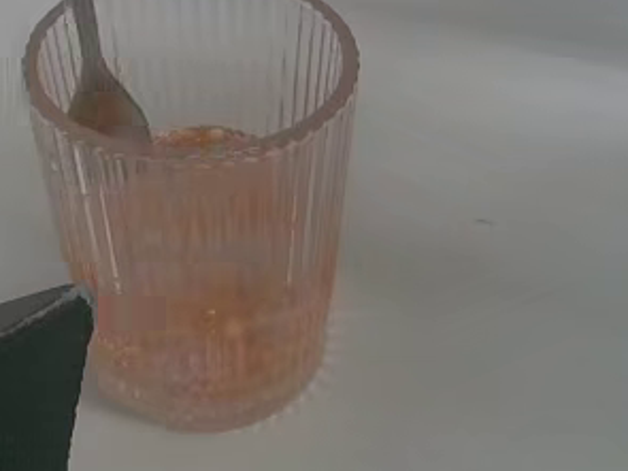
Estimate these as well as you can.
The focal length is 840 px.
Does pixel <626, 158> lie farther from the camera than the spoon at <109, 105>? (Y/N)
Y
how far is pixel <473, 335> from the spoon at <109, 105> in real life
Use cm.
12.1 cm
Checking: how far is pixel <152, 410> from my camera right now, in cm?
21.2 cm
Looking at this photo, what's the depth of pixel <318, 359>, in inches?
8.9 in
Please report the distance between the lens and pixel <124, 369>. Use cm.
20.3 cm
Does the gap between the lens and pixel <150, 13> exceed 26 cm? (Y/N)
N
